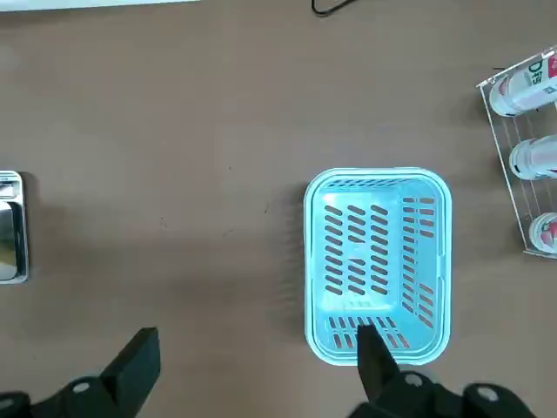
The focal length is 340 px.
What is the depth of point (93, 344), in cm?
62.9
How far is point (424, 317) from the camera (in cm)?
51.8
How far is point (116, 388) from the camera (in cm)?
10.5
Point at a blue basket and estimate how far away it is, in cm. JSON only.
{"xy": [378, 222], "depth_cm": 60.7}
